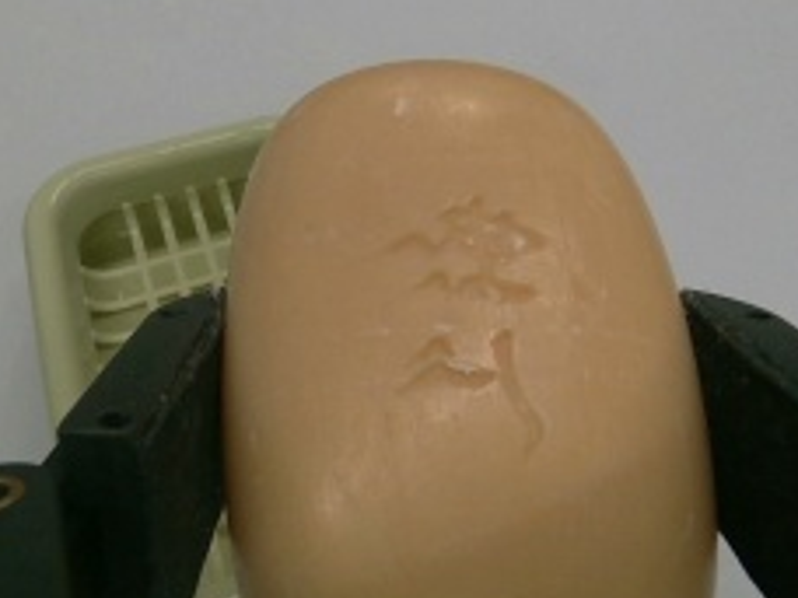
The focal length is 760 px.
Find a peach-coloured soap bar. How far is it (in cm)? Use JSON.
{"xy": [470, 452], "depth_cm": 7.3}
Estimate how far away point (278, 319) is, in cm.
8.3
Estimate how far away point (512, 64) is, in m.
0.263
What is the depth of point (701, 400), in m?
0.087
